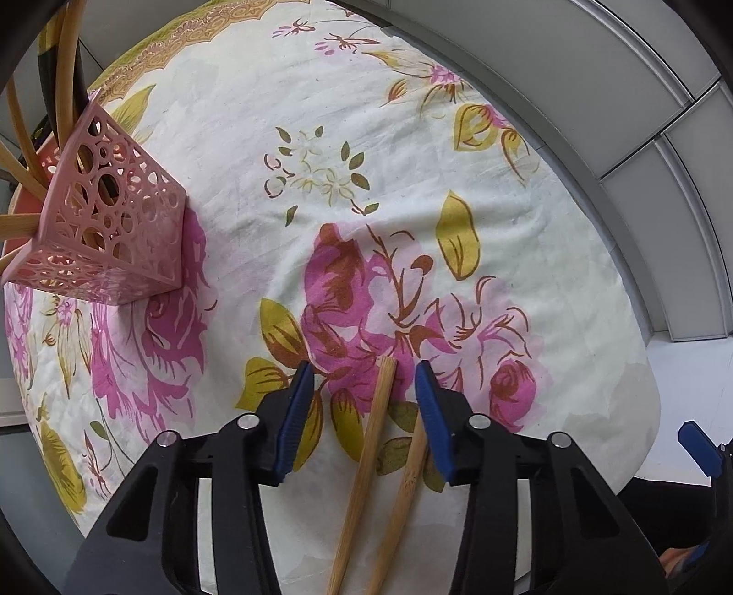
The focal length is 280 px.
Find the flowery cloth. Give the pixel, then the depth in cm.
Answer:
(366, 182), 14.6 cm

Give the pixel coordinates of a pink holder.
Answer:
(109, 229)

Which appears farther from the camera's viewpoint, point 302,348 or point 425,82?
point 425,82

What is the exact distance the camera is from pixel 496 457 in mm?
60

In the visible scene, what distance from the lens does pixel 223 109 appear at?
158mm

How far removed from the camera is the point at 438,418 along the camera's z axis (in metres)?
0.083

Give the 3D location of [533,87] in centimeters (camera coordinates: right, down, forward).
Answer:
(35.1, -44.6, 38.7)

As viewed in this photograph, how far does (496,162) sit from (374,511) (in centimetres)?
21.5

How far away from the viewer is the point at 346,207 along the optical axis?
14.5cm

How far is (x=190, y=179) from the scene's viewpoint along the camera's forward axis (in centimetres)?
15.0

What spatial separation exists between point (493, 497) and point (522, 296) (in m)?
0.114

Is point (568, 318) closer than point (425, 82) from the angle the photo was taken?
Yes

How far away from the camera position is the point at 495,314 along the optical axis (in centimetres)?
13.6

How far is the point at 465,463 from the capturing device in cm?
6.4

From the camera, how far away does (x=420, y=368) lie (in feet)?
0.370

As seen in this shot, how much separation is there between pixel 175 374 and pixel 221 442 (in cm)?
9.6

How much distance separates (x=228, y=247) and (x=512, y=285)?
15.7cm

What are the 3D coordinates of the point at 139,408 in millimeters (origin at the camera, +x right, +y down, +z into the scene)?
(-146, 70, 127)
